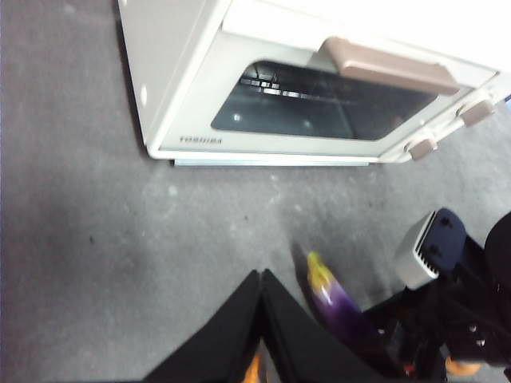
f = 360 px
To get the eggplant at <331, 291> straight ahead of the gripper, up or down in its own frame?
down
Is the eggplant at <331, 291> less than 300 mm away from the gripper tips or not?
yes
